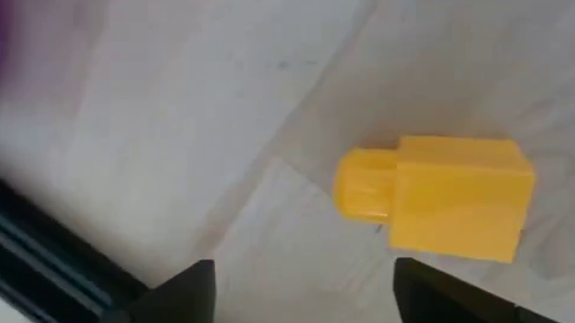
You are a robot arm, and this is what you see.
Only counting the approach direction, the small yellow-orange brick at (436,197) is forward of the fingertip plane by 17mm.
